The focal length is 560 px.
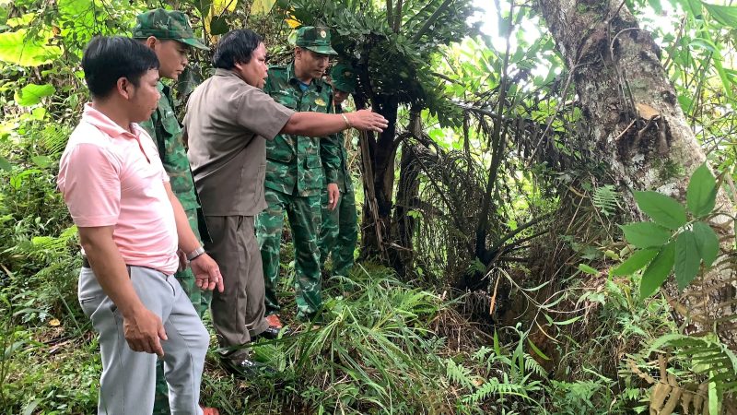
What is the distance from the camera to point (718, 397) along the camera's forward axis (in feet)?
5.80

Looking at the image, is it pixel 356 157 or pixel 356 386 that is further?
pixel 356 157

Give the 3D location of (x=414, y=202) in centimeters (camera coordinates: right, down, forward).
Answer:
(35, -4, 430)

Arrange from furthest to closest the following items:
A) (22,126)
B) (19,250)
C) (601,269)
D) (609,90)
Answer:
(22,126) → (19,250) → (601,269) → (609,90)

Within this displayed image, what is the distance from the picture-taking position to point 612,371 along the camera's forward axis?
9.16ft

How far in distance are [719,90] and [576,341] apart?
1926 mm

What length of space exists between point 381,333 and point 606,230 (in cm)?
136

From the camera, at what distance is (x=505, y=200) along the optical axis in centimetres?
398

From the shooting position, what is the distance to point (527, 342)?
136 inches

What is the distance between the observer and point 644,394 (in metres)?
2.64

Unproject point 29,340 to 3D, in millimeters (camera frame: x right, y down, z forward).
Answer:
(-1789, 704, 2939)

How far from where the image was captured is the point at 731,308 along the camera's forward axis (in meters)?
1.99

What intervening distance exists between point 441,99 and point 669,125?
1807 mm

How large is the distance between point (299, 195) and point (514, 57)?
1.62 meters

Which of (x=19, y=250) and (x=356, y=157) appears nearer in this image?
(x=19, y=250)

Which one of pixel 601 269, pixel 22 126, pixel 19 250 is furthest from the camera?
pixel 22 126

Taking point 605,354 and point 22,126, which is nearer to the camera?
point 605,354

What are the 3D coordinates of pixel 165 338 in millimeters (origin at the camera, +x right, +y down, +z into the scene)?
(-648, 419, 1773)

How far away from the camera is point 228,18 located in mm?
3721

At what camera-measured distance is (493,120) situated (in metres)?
3.94

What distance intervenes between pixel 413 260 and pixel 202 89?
6.66 feet

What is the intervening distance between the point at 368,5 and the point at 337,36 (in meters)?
0.54

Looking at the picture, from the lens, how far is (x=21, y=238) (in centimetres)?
380
